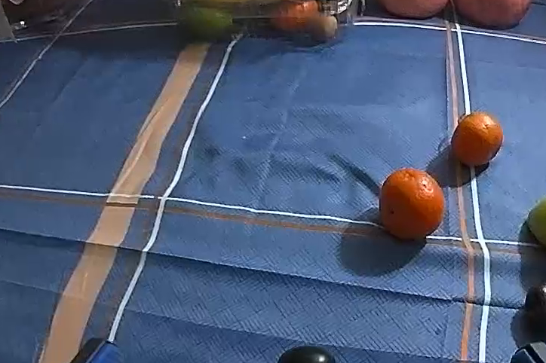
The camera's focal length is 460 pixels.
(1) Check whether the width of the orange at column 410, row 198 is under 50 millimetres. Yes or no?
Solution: Yes
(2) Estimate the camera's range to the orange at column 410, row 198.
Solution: 24.9 centimetres
